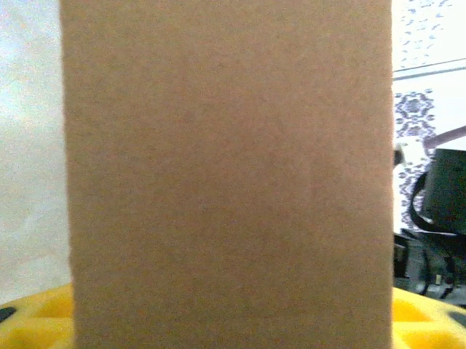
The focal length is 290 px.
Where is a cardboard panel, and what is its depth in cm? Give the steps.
Position in the image: (226, 174)
Endpoints: (68, 174), (390, 174)
Size in the image = 390 - 68 = 322 px
True size ≈ 5.7 cm
Depth = focal length × true size / size in the image = 290 × 5.7 / 322 = 5.1 cm
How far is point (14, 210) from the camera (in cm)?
10.8
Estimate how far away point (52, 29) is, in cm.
12.4
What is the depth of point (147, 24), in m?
0.05
